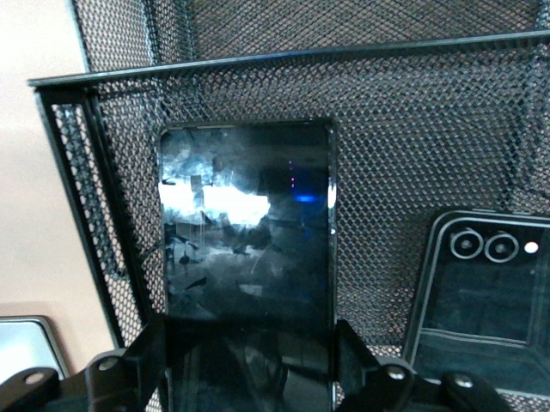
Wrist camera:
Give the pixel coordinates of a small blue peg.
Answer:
I can't answer that: there isn't a small blue peg in the photo.
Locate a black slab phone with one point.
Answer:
(247, 283)
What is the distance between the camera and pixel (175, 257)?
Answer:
Roughly 14 cm from the viewpoint.
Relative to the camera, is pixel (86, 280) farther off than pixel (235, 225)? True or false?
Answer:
true
